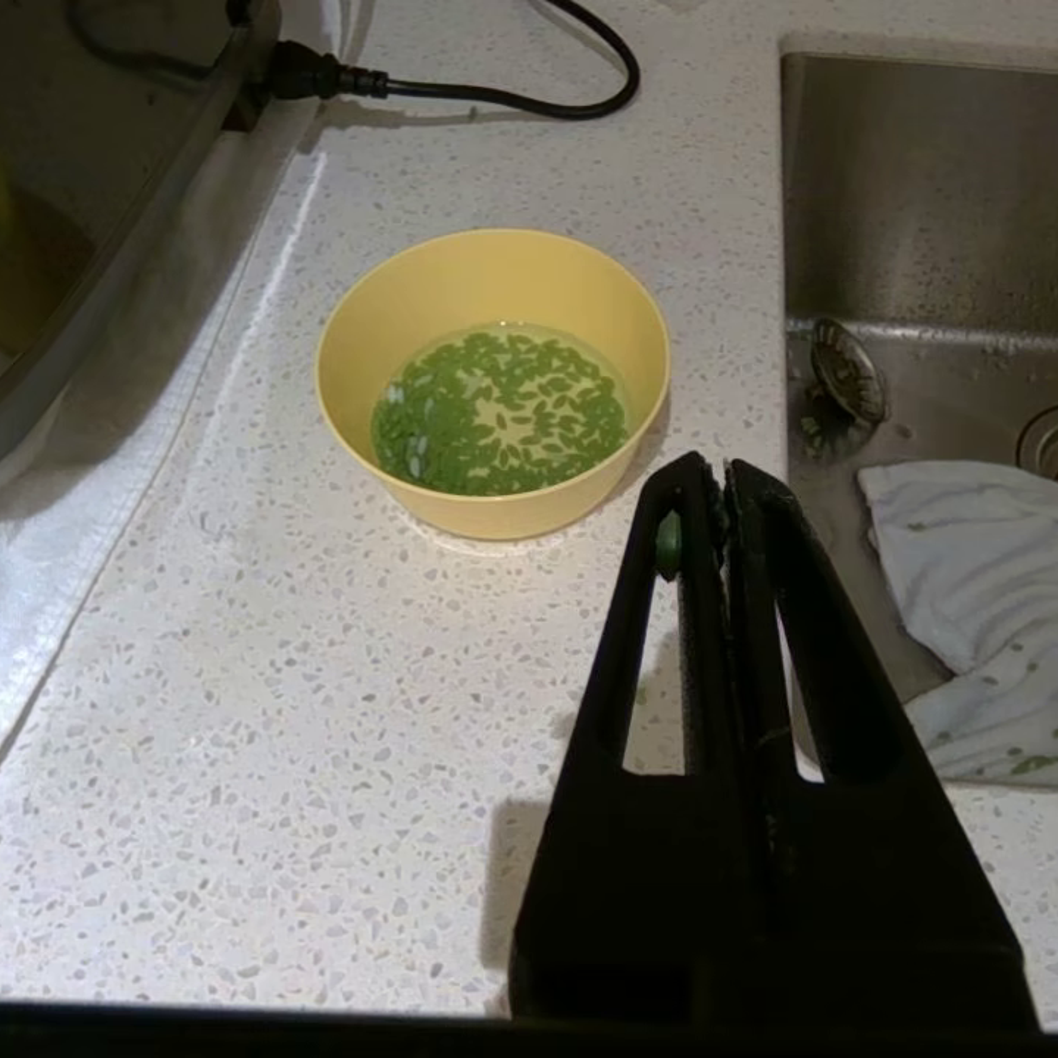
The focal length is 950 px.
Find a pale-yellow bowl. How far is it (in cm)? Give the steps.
Location: (484, 276)
Edges: (385, 486), (610, 260)
Apparent size = √((610 - 385)² + (486 - 260)²) = 319 px
True size ≈ 10.6 cm
Distance from the camera = focal length × true size / apparent size = 950 × 10.6 / 319 = 31.6 cm
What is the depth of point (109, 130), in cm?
27.5
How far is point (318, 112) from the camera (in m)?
0.41
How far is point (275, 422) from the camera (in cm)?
33.7
